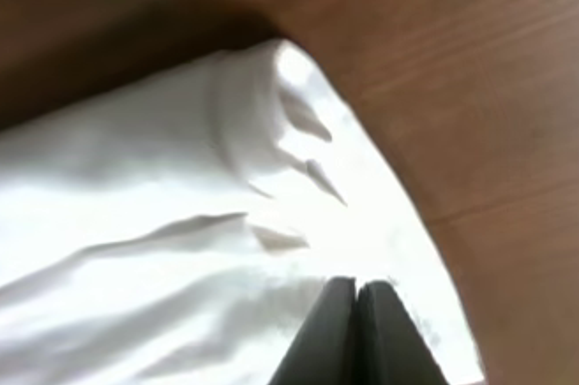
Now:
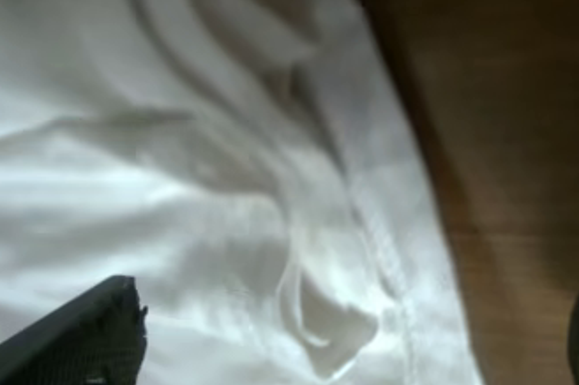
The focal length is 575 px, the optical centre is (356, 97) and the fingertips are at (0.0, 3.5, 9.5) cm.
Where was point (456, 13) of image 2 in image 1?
[409, 93]
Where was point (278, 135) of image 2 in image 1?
[312, 201]
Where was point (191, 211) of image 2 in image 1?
[224, 282]
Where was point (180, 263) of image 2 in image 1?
[222, 324]
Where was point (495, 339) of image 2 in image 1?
[469, 288]
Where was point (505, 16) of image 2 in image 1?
[441, 89]
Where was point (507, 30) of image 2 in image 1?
[443, 96]
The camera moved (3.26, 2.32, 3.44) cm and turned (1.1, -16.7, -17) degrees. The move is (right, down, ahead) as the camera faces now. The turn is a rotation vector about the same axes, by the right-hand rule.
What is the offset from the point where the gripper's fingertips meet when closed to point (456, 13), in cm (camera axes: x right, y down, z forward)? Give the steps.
In image 1: (409, 93)
Lens distortion: small
With the camera's turn undone = (409, 93) rotated by (-1.1, 16.7, 17) degrees = (582, 147)
Disparity in y = 147 - 13 = 134 px
Pixels from centre = 147 - 97 = 50 px
Depth = (focal length * move down - pixels from centre * move ahead) / disparity = (575 * 2.32 - 50 * 3.44) / 134 = (1334 - 172) / 134 = 1162 / 134 = 8.7 cm
Right of the camera = (x - centre x) * depth / focal length = (456 - 356) * 8.7 / 575 = 1.5 cm
Down from the camera = (y - centre y) * depth / focal length = (13 - 97) * 8.7 / 575 = -1.3 cm
From the fingertips = (right, down, depth) - fingertips = (1.5, -1.3, 8.7) - (0.0, 3.5, 9.5) = (1.5, -4.8, -0.8) cm
Between the fingers? no
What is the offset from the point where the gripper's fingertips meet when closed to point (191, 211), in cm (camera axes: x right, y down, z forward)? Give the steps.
In image 1: (224, 282)
Lens distortion: small
With the camera's turn undone = (224, 282) rotated by (-1.1, 16.7, 17) degrees = (343, 266)
Disparity in x = 343 - 191 = 152 px
Pixels from centre = 343 - 356 = -13 px
Depth = (focal length * move right - pixels from centre * move ahead) / disparity = (575 * 3.26 - (-13) * 3.44) / 152 = (1874.5 - (-44.72)) / 152 = 1919.22 / 152 = 12.6 cm
Right of the camera = (x - centre x) * depth / focal length = (191 - 356) * 12.6 / 575 = -3.6 cm
Down from the camera = (y - centre y) * depth / focal length = (211 - 97) * 12.6 / 575 = 2.5 cm
From the fingertips = (right, down, depth) - fingertips = (-3.6, 2.5, 12.6) - (0.0, 3.5, 9.5) = (-3.6, -1.0, 3.1) cm
Between the fingers? no
